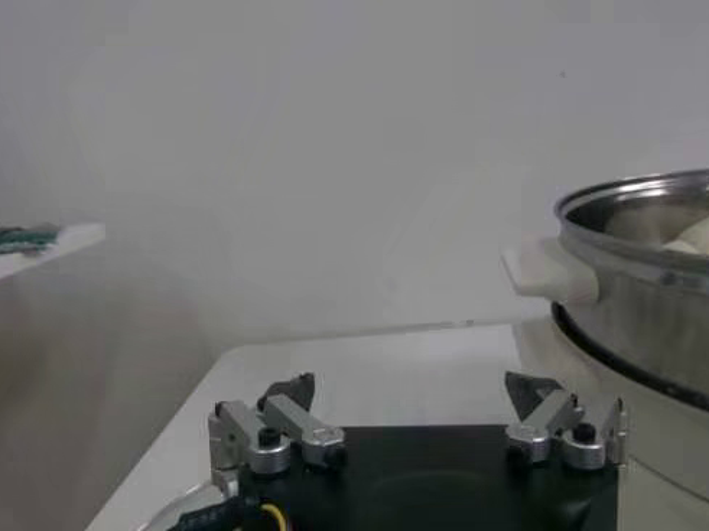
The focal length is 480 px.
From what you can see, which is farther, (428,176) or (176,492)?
(428,176)

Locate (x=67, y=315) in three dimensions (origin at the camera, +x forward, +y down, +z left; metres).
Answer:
(0.734, 0.074, 0.428)

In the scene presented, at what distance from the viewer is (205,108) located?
2.033 feet

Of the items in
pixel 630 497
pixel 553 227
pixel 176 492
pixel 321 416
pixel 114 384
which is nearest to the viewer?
pixel 630 497

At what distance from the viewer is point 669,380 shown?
216mm

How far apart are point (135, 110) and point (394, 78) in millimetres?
337

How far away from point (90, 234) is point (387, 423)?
0.395m

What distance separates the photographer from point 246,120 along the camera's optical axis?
61.9 centimetres

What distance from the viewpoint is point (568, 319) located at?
0.292 metres

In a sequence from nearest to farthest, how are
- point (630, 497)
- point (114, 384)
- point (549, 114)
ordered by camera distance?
point (630, 497) < point (549, 114) < point (114, 384)

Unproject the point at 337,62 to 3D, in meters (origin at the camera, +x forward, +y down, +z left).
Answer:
(0.585, -0.248, 0.020)

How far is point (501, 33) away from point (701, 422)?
48.9 cm

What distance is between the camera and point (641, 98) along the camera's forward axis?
0.557 meters

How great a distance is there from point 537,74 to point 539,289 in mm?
404

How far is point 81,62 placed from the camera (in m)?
0.619

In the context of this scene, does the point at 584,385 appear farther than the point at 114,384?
No

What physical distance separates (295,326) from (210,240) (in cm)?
17.1

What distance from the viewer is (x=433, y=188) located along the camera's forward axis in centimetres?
62.0

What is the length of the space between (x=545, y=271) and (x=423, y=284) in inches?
15.55

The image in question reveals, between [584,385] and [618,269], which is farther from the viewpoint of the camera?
[584,385]

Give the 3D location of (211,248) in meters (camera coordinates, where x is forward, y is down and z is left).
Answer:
(0.678, -0.023, 0.198)

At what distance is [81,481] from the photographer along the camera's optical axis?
2.734 ft

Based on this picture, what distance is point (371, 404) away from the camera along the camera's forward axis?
0.515 metres
